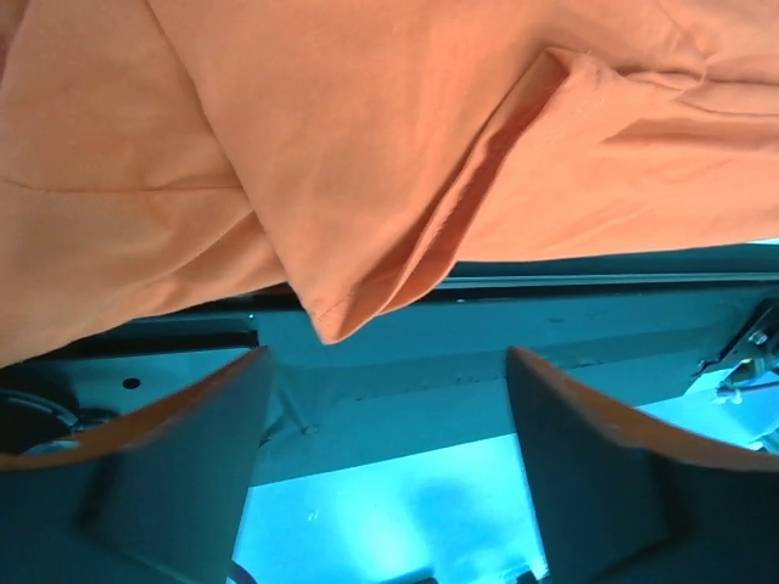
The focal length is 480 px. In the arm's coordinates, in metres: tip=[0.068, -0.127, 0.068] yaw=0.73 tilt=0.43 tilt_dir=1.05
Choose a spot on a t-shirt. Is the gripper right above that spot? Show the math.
T-shirt: pixel (335, 319)
Going straight down, the gripper lands at: (339, 268)
Error right in the picture ~ -0.003 m
Error up in the picture ~ -0.028 m
Picture right, in the arm's axes = (cos(yaw), sin(yaw)) = (cos(0.73), sin(0.73)) = (0.745, 0.667)
Picture up, in the arm's axes = (-sin(yaw), cos(yaw)) = (-0.667, 0.745)
Move = error right * picture right + error up * picture up = -0.003 * (0.745, 0.667) + (-0.028) * (-0.667, 0.745) = (0.016, -0.023) m
Goal = tip + move = (0.068, -0.127) + (0.016, -0.023) = (0.084, -0.150) m
Length of the move = sqrt(0.016**2 + (-0.023)**2) = 0.028 m
Lined up (within 0.02 m)? 0.028 >= 0.02, so no
